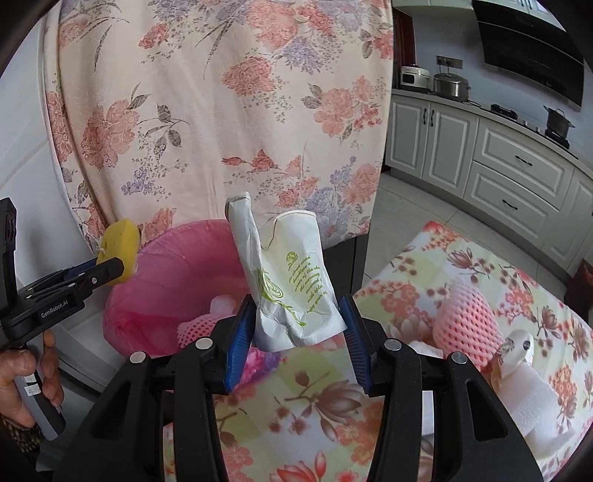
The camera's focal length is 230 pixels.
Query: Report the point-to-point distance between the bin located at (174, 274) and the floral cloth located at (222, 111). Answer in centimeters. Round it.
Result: 29 centimeters.
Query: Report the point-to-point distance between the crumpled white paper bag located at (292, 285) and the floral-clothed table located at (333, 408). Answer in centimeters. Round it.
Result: 18 centimeters.
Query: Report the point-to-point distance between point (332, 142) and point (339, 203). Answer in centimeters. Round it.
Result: 16 centimeters.
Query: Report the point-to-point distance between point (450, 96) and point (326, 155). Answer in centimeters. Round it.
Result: 146 centimeters.
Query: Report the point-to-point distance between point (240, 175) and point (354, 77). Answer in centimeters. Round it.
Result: 32 centimeters.
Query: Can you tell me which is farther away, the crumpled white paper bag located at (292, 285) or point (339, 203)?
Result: Point (339, 203).
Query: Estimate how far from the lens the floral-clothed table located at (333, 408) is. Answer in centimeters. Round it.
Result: 19 centimeters.
